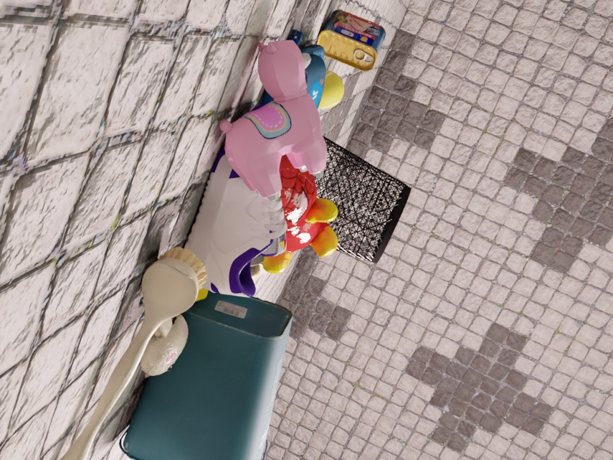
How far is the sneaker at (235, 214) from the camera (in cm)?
79.8
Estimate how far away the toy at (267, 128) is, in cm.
71.7
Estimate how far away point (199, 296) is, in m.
0.80
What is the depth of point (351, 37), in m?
1.02
